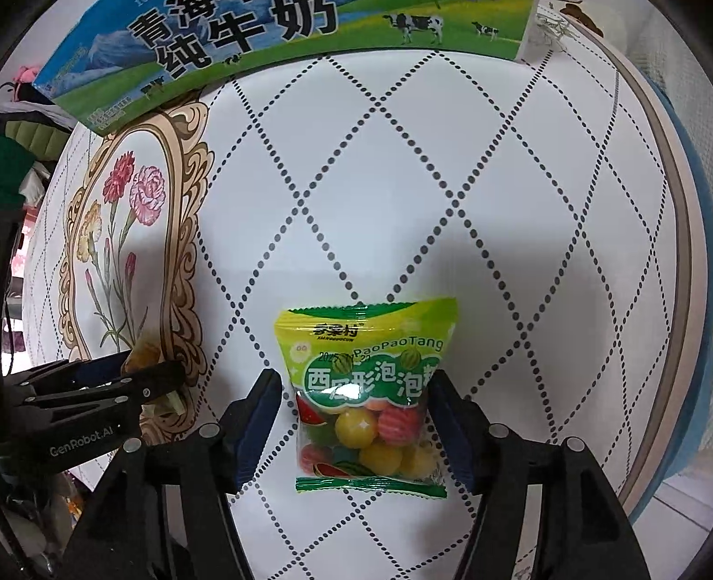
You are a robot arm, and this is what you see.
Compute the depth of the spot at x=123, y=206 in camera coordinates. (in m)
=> 0.174 m
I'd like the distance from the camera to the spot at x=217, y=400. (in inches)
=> 5.7 in
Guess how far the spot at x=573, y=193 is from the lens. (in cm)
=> 10.3 cm
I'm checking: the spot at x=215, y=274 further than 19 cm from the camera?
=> nope
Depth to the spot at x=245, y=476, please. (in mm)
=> 69 mm
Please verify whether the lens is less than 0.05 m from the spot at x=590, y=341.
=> nope
